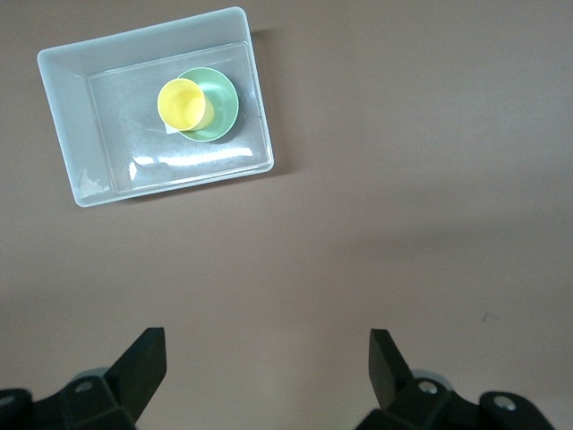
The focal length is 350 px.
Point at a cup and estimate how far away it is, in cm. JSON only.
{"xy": [181, 102], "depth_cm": 56.9}
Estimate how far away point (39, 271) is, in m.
0.660
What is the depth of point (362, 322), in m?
0.656
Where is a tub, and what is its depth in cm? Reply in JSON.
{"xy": [67, 117], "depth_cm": 55.2}
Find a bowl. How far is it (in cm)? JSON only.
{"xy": [225, 102], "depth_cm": 61.1}
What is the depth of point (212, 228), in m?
0.640
